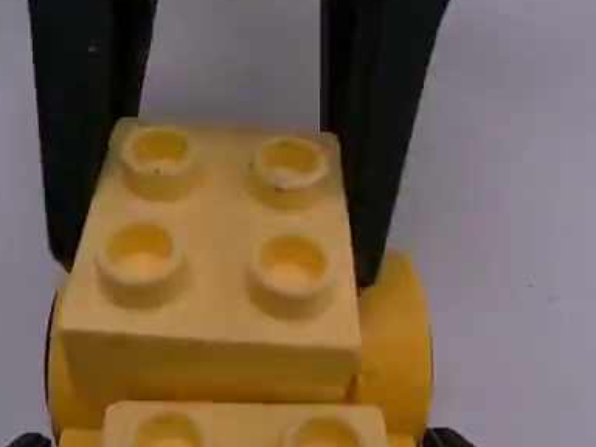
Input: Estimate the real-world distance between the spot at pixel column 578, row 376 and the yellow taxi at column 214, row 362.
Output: Best guess: 89 mm.
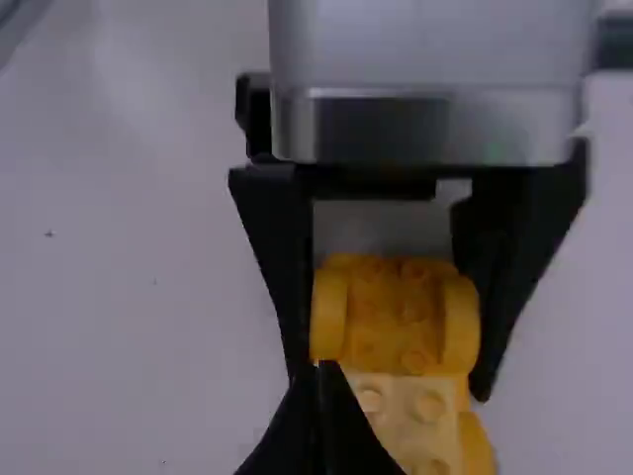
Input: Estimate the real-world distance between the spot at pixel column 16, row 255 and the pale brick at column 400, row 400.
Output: Best guess: 195 mm.
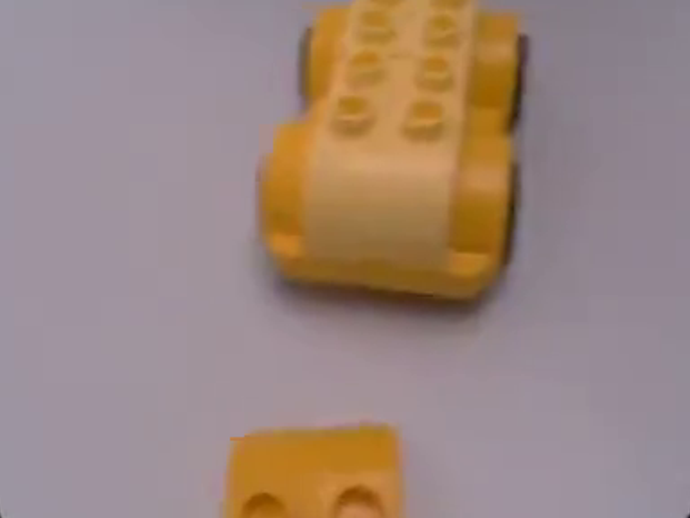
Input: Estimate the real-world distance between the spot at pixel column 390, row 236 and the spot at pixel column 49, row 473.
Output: Best guess: 90 mm.
